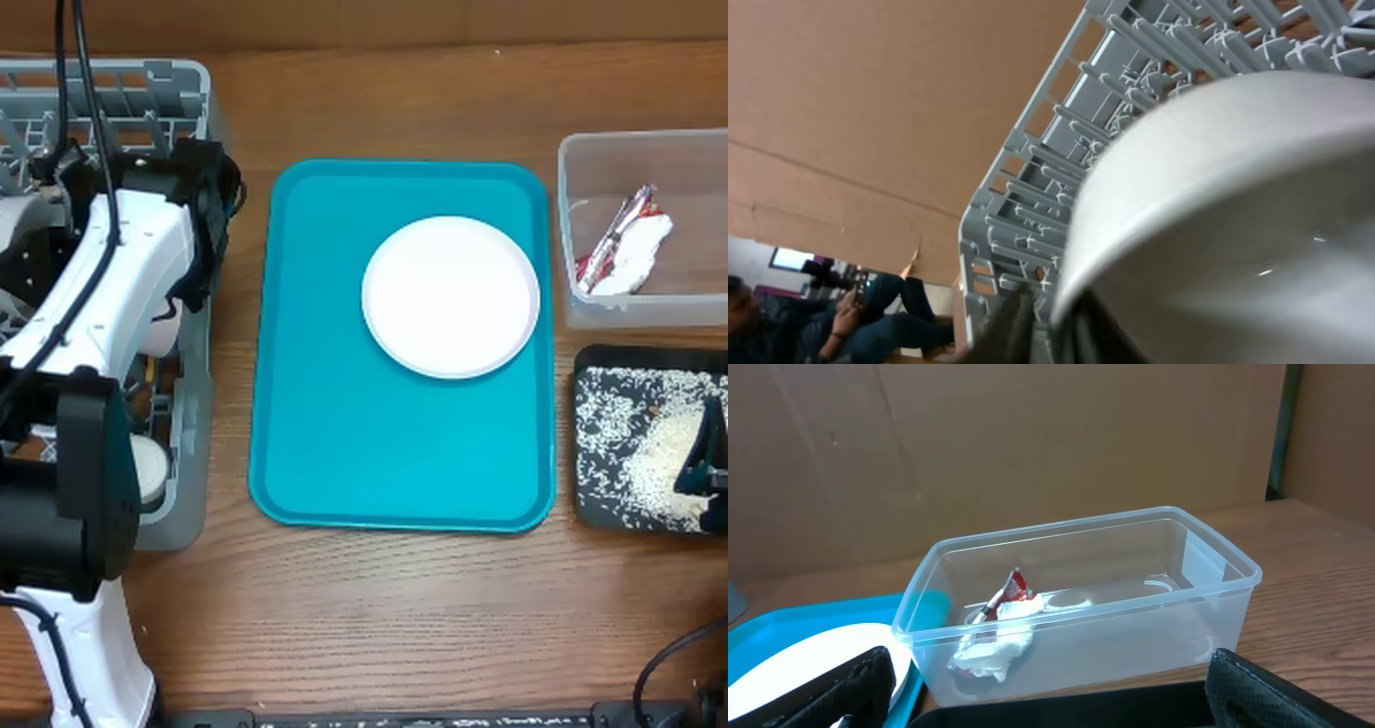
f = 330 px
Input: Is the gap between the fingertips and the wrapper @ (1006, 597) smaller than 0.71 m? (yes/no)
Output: Yes.
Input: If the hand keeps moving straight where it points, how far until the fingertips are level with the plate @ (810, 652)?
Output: 0.213 m forward.
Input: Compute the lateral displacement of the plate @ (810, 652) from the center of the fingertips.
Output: Roughly 0.274 m left for the plate @ (810, 652).
